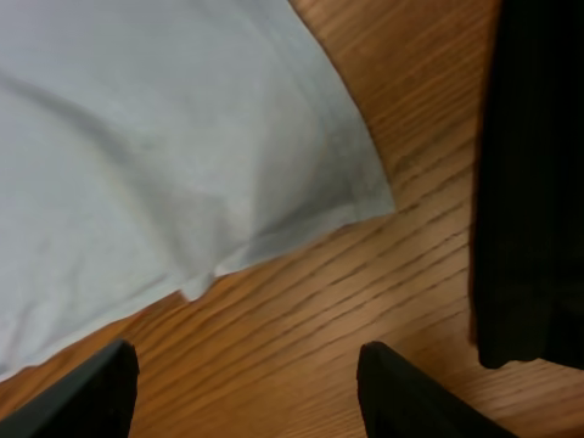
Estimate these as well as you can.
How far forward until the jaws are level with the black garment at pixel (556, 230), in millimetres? 71 mm.
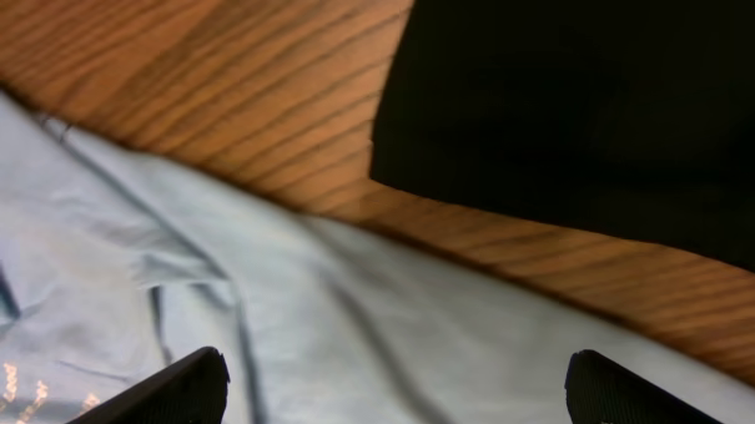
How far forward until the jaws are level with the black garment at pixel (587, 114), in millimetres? 79 mm.
